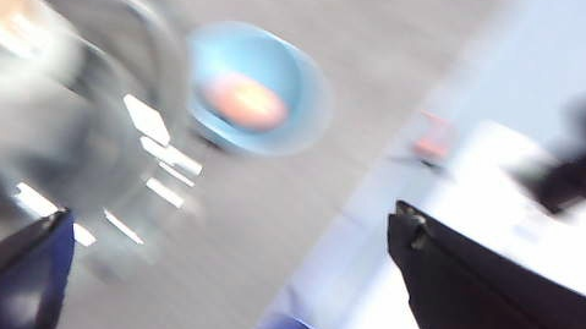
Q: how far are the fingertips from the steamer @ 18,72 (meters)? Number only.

0.209

